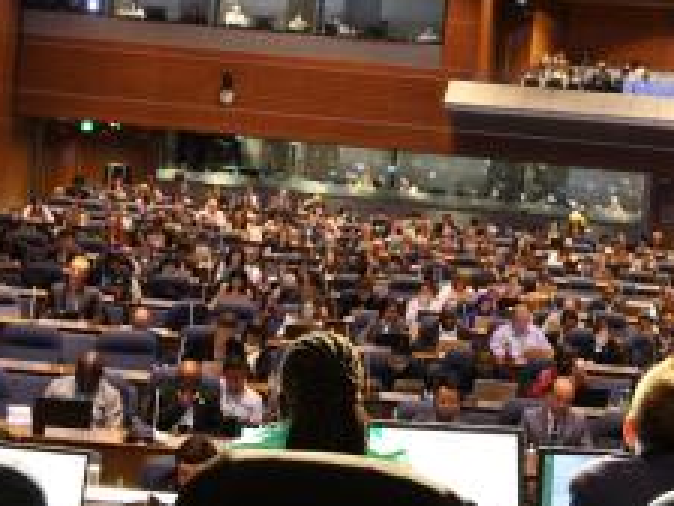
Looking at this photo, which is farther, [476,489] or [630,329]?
[630,329]

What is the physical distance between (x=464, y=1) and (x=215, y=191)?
750cm

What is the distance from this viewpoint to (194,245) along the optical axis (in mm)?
22458

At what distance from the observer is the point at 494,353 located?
14243 mm

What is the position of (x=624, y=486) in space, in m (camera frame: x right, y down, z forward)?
(0.69, 0.56, 3.74)

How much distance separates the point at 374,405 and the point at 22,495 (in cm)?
639

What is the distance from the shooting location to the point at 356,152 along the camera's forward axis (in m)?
37.0

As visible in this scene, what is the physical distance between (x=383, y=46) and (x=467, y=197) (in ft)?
15.3

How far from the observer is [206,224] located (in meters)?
27.3

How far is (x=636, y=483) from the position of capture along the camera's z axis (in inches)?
148

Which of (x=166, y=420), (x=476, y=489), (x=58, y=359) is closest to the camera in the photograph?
(x=476, y=489)

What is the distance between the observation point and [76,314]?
50.2 feet

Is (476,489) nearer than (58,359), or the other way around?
(476,489)

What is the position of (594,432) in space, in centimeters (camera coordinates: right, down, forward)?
(155, 108, 946)

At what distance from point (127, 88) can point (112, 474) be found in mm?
26856

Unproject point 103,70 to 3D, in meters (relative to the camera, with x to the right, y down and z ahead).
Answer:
(-4.95, -3.86, 33.74)

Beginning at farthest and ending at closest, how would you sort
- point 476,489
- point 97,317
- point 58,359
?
point 97,317 > point 58,359 > point 476,489

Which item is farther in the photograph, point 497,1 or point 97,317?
point 497,1

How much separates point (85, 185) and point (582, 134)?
10.8 meters

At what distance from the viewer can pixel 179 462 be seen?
248 inches

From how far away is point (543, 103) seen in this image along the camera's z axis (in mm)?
32608

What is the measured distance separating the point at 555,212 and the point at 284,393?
33.8 metres

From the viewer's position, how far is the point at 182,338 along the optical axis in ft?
41.3
